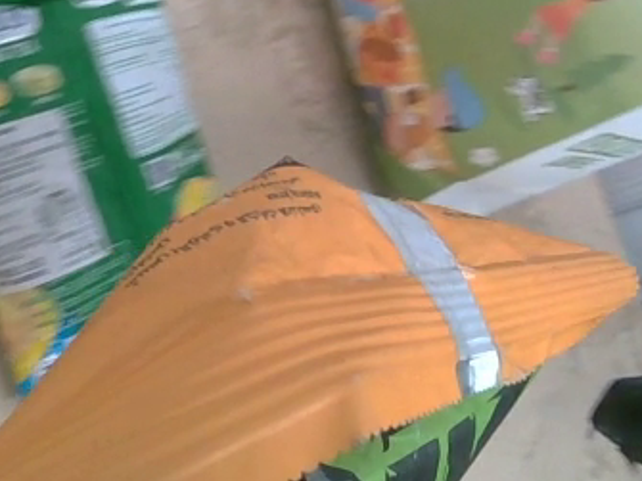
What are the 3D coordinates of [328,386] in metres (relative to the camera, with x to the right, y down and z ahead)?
(0.000, 0.013, 0.072)

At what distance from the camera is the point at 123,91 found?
0.294 m

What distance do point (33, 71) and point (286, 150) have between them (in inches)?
7.38

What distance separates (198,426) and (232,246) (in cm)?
2.5

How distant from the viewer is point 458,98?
0.421m

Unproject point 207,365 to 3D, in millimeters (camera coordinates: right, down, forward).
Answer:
(-10, 11, 68)

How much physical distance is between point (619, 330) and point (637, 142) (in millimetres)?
282

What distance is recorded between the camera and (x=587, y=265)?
16.1 cm

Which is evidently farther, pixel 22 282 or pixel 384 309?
pixel 22 282

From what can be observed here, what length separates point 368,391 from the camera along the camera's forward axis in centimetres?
7.6

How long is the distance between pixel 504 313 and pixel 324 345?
52 millimetres

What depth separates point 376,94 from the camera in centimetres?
46.2

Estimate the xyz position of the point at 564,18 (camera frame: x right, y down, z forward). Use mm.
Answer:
(118, -109, 375)

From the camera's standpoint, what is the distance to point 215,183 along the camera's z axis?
350 millimetres

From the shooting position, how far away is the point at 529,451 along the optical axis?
20.77 inches

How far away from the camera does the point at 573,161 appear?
46.3 centimetres

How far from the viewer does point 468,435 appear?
139mm

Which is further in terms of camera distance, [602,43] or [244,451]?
[602,43]

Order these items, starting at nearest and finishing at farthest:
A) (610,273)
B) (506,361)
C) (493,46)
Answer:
(506,361) → (610,273) → (493,46)

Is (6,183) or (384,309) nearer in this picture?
(384,309)

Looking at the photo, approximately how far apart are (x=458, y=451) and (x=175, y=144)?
0.704 ft

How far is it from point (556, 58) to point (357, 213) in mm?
316

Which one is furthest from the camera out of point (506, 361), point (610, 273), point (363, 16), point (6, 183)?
point (363, 16)
